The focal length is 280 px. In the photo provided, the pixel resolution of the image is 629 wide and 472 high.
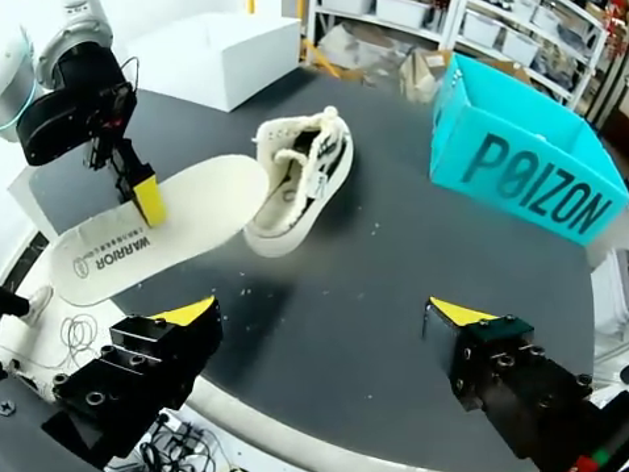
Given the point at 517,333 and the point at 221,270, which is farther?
the point at 221,270

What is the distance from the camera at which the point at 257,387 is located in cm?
25.4

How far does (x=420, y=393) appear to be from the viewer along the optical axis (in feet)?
0.834

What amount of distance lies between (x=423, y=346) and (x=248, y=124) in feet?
1.549

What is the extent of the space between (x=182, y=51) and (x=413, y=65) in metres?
1.632

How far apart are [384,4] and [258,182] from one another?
85.86 inches

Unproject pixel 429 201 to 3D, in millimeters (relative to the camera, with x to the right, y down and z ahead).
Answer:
(180, -51, 408)

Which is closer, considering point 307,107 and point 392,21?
point 307,107

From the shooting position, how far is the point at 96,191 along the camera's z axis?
1.244 ft

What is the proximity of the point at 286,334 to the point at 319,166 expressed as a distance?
20.2 centimetres

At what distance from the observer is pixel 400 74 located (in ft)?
4.998

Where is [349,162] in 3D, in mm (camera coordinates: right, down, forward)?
(55, -115, 423)

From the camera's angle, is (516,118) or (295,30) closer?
(516,118)

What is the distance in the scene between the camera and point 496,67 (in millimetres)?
1273

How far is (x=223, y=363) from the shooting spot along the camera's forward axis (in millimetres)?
264

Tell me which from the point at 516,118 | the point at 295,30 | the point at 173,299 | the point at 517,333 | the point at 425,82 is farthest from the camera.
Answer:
the point at 425,82

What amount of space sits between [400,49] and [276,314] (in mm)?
2378

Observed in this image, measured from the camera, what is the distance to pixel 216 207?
0.250m

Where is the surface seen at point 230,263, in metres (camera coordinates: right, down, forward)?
(-0.102, 0.035, 0.330)

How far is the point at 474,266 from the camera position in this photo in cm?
34.5

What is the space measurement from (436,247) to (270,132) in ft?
0.892

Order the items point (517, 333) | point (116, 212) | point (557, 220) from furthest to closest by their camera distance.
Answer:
point (557, 220) → point (116, 212) → point (517, 333)

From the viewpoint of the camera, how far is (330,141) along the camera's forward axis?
0.355 metres
